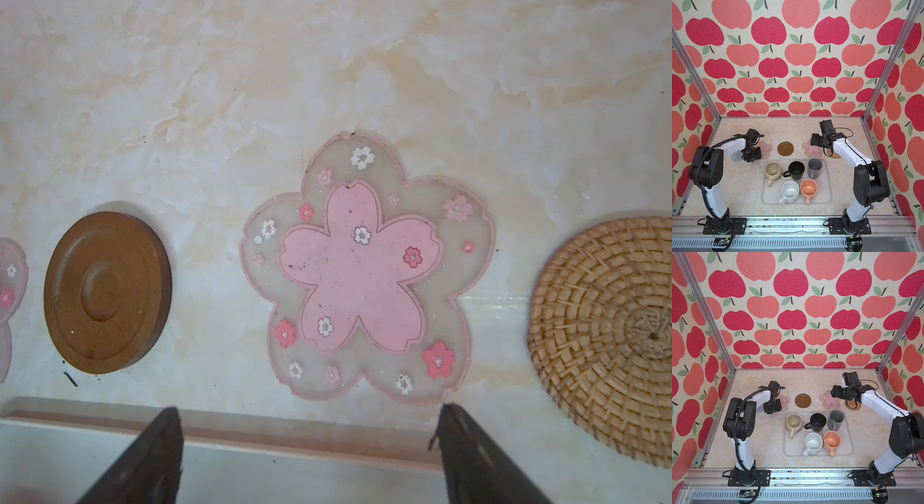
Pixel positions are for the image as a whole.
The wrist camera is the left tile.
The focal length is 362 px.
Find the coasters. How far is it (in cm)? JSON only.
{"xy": [364, 270], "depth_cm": 21.9}
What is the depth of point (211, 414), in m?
0.238
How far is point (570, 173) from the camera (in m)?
0.194
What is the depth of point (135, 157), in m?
0.283
